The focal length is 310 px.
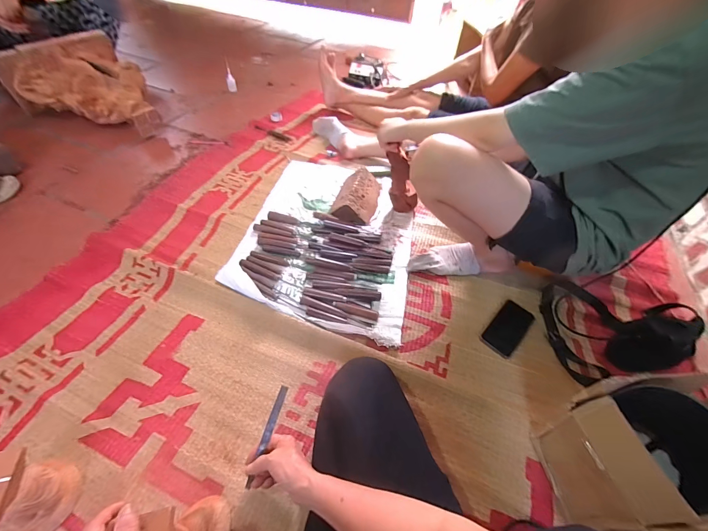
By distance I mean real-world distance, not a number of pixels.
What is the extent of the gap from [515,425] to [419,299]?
1.084ft

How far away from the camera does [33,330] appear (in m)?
0.68

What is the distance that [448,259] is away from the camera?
0.83m

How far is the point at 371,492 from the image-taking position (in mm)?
398

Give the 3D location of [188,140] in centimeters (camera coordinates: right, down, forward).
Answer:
(-63.5, -48.0, 117.3)

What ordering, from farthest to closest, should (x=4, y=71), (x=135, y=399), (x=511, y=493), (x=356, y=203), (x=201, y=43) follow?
(x=201, y=43) → (x=4, y=71) → (x=356, y=203) → (x=135, y=399) → (x=511, y=493)

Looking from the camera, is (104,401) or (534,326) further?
(534,326)

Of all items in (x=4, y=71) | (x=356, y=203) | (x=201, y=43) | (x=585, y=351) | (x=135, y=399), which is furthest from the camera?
(x=201, y=43)

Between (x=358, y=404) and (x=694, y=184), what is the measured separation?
2.226 ft

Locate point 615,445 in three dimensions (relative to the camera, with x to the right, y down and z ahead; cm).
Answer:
(35.9, 24.8, 42.0)

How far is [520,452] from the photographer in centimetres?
57.6

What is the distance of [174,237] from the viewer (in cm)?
85.8

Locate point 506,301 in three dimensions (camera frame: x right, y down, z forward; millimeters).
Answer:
(390, 91, 780)

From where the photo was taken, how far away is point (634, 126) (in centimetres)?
48.0

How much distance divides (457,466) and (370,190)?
2.501ft

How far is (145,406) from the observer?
0.59 metres

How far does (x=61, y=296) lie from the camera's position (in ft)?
2.39

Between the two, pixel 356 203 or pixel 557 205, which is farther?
pixel 356 203

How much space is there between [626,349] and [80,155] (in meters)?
1.75

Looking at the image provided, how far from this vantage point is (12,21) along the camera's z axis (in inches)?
40.42

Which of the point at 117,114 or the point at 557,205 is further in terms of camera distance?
the point at 117,114

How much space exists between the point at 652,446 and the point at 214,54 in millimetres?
2668

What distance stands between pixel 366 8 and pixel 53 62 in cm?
166.2
